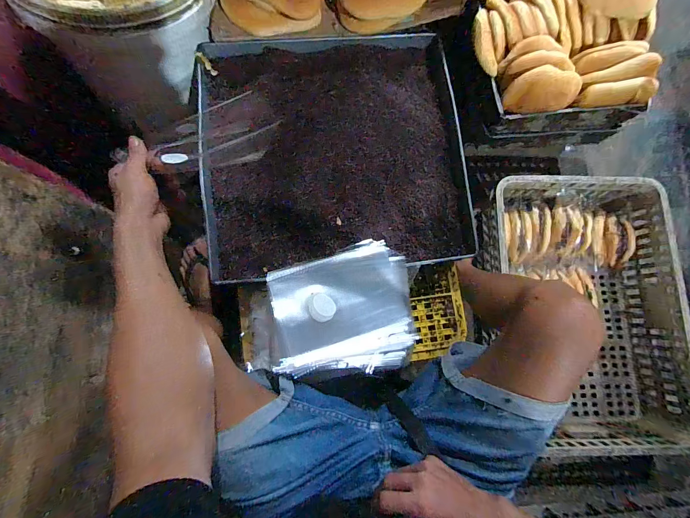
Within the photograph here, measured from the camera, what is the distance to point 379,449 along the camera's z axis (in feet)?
1.430

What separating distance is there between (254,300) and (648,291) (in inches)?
35.87

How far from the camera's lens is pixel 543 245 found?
2.547 feet

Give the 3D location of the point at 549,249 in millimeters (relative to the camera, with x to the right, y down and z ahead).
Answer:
(514, -22, 779)

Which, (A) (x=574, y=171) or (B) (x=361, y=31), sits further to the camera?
(A) (x=574, y=171)

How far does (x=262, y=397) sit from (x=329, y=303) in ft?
0.542

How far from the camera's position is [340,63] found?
1.912 ft

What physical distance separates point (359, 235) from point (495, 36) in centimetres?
53.1

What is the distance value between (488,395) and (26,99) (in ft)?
2.973

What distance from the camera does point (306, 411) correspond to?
44.3cm

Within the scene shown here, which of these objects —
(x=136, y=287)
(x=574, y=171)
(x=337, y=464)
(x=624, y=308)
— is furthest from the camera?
(x=574, y=171)

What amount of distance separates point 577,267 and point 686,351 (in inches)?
10.29

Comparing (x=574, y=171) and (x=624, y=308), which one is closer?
(x=624, y=308)

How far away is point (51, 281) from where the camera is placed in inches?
15.72

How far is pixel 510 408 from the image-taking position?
400 millimetres

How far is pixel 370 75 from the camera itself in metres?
0.586

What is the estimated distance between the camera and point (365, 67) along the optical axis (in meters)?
0.586

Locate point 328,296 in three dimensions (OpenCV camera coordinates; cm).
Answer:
(-2.7, 6.1, 50.2)

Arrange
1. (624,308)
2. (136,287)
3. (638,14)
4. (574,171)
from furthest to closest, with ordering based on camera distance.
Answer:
1. (574,171)
2. (624,308)
3. (638,14)
4. (136,287)

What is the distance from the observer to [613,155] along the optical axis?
89.8cm

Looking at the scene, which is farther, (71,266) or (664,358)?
(664,358)

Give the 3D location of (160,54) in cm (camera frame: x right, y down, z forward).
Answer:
(-31.6, -34.9, 53.0)

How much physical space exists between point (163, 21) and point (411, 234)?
21.15 inches
